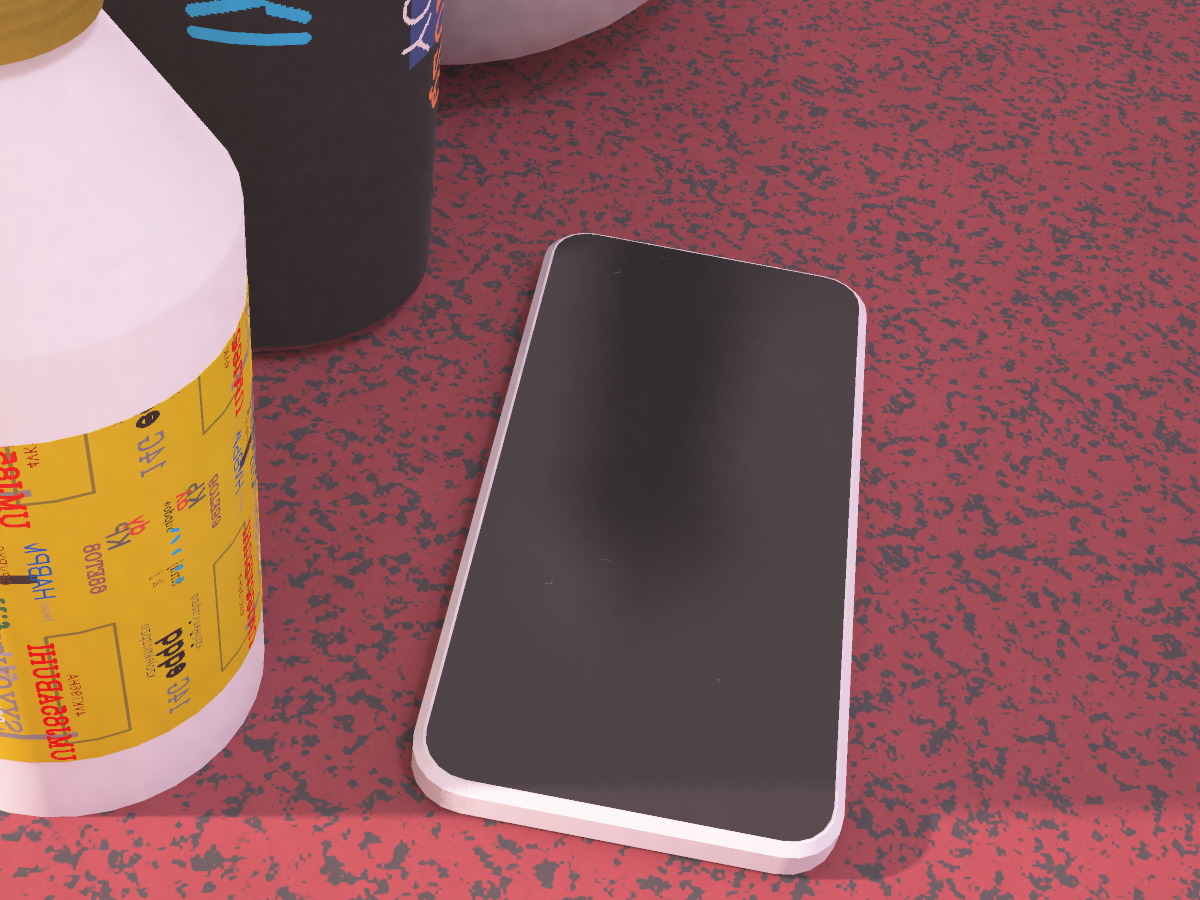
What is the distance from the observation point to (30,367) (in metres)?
0.183

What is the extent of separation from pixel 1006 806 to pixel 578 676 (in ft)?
0.244

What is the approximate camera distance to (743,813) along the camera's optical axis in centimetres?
25.3

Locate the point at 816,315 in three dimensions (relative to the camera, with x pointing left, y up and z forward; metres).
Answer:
(-0.045, 0.028, 0.339)

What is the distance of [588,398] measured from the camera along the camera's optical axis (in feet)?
1.028

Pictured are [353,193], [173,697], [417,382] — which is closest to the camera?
[173,697]

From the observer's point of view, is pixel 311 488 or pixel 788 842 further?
pixel 311 488

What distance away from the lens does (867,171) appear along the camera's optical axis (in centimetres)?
39.2

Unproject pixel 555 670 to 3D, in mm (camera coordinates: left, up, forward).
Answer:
(7, -36, 267)

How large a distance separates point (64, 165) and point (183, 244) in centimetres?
1.7

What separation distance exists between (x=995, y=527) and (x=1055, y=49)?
7.32 inches

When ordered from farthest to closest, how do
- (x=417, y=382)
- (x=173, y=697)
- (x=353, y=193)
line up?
(x=417, y=382) → (x=353, y=193) → (x=173, y=697)

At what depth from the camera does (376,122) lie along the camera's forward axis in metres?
0.291

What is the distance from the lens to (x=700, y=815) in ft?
0.825

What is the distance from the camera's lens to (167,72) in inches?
10.82

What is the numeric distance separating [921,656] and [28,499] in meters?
0.160

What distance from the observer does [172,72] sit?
0.275m

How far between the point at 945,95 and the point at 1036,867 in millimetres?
226

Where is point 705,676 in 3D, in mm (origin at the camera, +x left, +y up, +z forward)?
(-18, -38, 270)

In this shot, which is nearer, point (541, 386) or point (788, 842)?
point (788, 842)

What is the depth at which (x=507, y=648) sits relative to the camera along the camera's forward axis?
0.269m

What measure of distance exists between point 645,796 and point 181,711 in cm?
7.2
